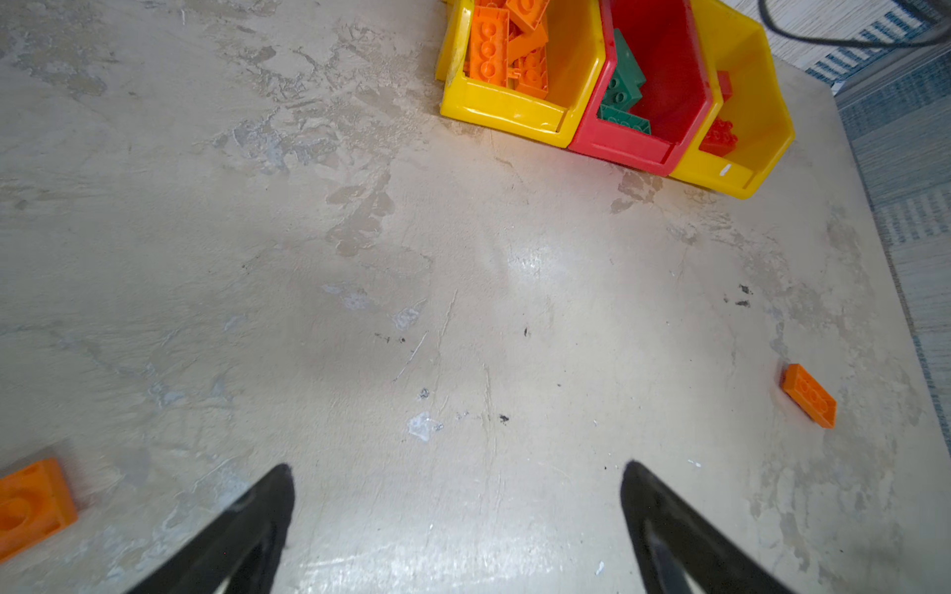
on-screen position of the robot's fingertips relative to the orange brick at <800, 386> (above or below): below
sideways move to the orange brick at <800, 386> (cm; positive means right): 37
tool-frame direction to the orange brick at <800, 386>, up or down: down
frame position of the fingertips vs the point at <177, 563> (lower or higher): higher
